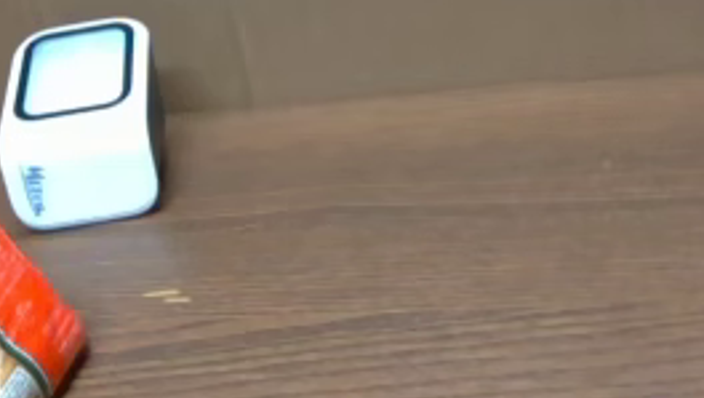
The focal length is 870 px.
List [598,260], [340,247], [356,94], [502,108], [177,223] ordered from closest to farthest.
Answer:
[598,260] → [340,247] → [177,223] → [502,108] → [356,94]

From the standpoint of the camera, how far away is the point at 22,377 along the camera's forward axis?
1.166 feet

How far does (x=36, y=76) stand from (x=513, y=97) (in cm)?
31.6

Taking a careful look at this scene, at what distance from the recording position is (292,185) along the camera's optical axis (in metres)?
0.529

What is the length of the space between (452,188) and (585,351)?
0.158 metres

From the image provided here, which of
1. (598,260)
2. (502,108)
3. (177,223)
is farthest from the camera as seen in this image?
(502,108)

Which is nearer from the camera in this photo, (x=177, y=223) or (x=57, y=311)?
(x=57, y=311)

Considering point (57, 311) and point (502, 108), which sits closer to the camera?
point (57, 311)

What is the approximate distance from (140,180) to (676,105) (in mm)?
338

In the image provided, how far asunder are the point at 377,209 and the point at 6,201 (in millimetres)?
252

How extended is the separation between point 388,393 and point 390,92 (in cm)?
31.5

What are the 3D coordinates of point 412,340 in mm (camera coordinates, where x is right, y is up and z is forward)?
(26, -63, 389)

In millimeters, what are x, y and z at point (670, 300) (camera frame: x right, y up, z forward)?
(141, -45, 390)

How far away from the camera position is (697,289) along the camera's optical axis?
39.5 centimetres

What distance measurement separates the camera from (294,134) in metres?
0.597

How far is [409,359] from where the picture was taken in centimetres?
37.8

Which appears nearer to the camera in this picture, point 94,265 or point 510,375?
point 510,375

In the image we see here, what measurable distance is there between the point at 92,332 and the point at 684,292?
0.280 m

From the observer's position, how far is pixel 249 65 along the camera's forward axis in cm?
63.4

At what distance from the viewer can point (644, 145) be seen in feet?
1.694

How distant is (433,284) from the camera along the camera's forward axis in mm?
424

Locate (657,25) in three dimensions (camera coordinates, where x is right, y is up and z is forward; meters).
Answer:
(0.205, 0.117, 0.587)

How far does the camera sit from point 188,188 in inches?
21.57
